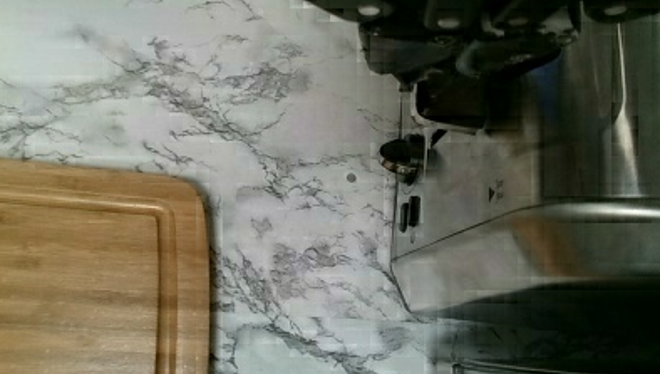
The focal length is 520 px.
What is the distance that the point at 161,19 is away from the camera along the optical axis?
33.6 centimetres

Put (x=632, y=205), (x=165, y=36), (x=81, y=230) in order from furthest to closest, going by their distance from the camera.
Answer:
1. (x=165, y=36)
2. (x=81, y=230)
3. (x=632, y=205)

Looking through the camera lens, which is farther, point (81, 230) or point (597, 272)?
point (81, 230)

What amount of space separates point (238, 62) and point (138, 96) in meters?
0.066

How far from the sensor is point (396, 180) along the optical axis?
0.310 meters

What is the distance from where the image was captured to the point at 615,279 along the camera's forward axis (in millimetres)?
157

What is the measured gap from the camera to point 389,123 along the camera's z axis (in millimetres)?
345

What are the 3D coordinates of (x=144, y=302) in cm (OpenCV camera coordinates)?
(-9.7, 6.1, 27.3)

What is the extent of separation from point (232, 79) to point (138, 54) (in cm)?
6.0

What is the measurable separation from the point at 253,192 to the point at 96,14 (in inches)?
6.04

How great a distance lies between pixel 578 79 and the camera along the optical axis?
16.7 cm

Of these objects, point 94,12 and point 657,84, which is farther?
point 94,12

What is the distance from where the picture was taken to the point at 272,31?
34.7 centimetres

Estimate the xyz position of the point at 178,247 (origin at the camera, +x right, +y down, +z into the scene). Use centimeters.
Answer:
(-8.3, 3.3, 28.3)

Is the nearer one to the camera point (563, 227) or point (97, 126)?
point (563, 227)

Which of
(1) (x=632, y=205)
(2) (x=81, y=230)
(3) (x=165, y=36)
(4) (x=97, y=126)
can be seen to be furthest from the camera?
(3) (x=165, y=36)

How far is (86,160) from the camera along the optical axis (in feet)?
0.998

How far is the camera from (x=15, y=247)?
26.9cm

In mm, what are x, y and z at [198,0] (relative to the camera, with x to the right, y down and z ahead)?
(-88, -124, 344)

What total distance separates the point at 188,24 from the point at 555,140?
0.254 m

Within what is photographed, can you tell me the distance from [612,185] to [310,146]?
20.1 centimetres

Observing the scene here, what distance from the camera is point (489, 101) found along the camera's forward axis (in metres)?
0.196

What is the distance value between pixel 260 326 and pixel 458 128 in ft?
0.538
